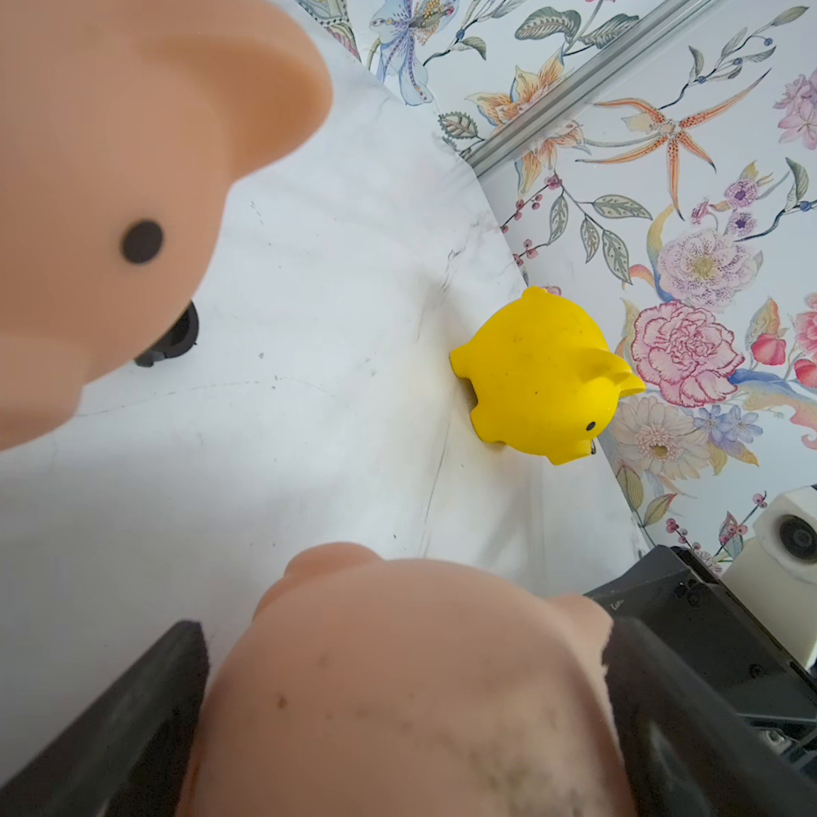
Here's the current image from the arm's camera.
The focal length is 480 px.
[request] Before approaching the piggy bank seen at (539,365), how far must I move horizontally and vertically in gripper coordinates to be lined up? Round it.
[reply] 9 centimeters to the right, 5 centimeters down
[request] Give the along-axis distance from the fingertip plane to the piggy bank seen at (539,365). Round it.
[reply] 22 centimeters
